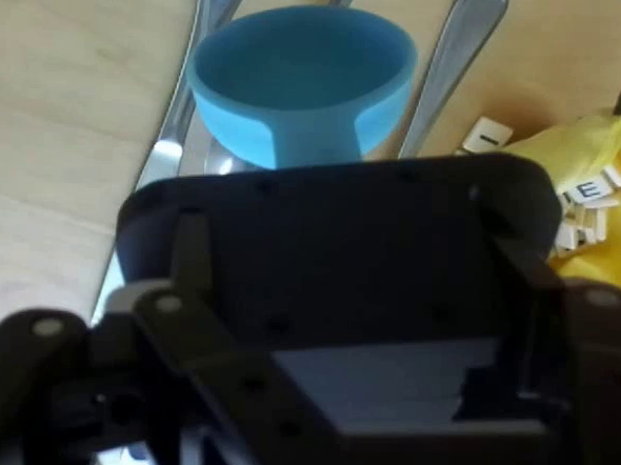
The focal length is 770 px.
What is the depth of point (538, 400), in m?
0.133
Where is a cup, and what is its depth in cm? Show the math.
Position in the image: (334, 56)
Edges: (193, 94), (411, 77)
Size in the image = sqrt((411 - 193)^2 + (94 - 77)^2) = 219 px
Actual size ≈ 6.0 cm
Depth = focal length * actual size / size in the image = 770 * 6.0 / 219 = 21.1 cm
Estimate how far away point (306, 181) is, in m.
0.163
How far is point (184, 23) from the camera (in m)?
0.360
